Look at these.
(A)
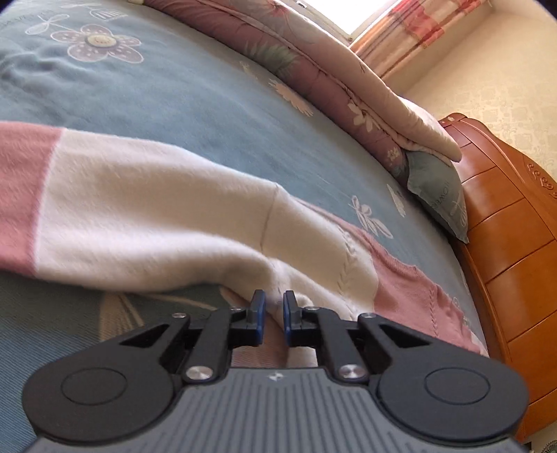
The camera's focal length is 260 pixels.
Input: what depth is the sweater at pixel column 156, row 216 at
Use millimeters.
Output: 154mm.
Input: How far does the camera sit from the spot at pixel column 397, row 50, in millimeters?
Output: 1664mm.
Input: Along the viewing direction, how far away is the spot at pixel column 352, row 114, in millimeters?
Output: 748mm.
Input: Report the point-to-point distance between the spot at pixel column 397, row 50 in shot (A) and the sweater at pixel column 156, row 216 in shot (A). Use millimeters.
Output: 2482mm.
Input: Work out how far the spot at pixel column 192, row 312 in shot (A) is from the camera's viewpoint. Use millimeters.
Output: 146mm.
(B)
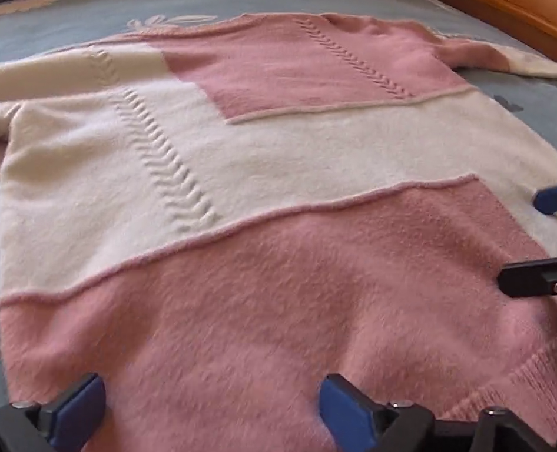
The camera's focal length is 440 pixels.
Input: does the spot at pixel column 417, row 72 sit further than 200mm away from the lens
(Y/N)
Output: Y.
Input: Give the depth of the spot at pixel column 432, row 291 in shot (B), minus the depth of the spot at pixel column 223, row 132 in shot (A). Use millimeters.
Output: -88mm.
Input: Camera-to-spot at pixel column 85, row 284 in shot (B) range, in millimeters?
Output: 170mm.
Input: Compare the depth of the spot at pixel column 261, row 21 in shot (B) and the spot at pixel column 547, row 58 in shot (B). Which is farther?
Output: The spot at pixel column 547, row 58 in shot (B).
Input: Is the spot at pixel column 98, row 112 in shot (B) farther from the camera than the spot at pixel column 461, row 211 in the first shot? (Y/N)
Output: N.
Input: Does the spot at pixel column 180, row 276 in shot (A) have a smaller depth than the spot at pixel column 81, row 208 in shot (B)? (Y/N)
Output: Y.
